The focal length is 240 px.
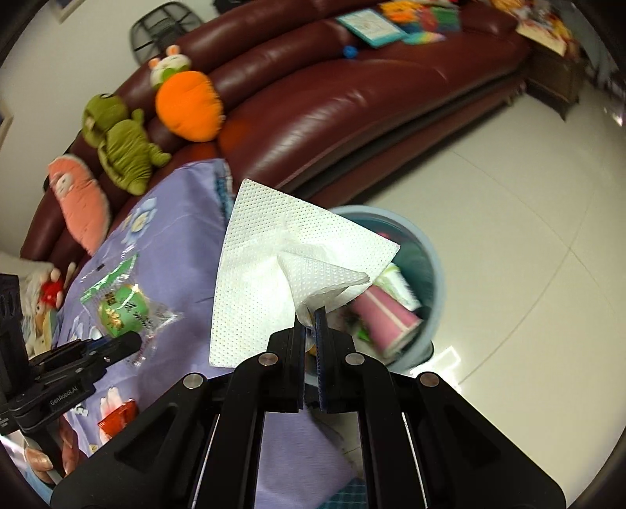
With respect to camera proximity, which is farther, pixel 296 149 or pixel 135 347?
pixel 296 149

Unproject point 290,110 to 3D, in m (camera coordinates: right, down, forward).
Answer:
(-0.052, -0.393, 0.583)

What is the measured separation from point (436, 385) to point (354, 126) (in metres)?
0.602

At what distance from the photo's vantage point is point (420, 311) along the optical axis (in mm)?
295

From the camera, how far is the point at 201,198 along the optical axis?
1.458 ft

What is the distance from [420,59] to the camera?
1.812ft

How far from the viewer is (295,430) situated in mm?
204

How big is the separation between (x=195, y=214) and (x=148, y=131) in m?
0.745

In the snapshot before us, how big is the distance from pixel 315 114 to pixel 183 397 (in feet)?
2.017

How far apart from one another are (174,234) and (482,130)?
1.286 m

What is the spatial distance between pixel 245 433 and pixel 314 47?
1205 millimetres

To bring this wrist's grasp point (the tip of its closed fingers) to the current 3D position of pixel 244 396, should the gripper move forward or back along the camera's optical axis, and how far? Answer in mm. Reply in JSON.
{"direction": "back", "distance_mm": 71}

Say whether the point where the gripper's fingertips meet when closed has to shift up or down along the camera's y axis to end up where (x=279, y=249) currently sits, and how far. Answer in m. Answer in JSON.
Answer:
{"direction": "up", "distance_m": 0.038}

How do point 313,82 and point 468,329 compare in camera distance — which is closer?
point 468,329

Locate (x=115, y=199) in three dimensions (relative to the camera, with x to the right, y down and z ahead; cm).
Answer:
(-87.7, -23.8, 81.1)

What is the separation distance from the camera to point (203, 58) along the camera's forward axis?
2.253 ft

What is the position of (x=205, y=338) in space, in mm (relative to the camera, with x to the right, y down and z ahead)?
(-117, 96, 240)

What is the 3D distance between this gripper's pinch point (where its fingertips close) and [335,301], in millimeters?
18

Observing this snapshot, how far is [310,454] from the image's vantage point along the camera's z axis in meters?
0.177

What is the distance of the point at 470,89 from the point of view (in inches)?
22.69

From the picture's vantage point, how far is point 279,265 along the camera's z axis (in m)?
0.151

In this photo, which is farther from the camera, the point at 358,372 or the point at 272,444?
the point at 272,444

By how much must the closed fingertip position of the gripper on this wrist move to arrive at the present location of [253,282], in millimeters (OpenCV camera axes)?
(-37, -17, 22)

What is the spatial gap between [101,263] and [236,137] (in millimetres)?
539

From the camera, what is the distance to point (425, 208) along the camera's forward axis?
76.2cm

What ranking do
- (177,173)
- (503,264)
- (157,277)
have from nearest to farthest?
(157,277), (177,173), (503,264)

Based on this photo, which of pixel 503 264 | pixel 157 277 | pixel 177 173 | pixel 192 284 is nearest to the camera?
pixel 192 284
